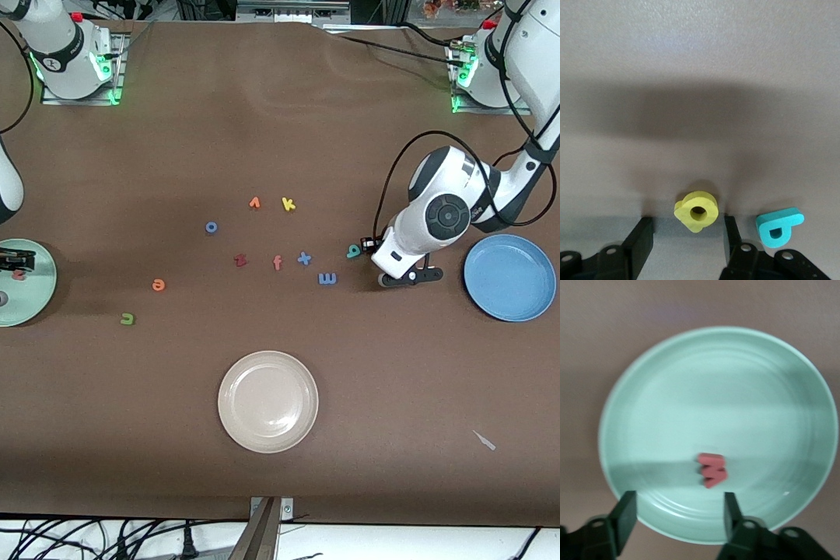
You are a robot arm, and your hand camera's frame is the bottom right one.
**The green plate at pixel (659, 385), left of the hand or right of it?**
The green plate at pixel (659, 385)? left.

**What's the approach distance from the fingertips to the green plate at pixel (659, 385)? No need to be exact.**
3 cm from the fingertips.

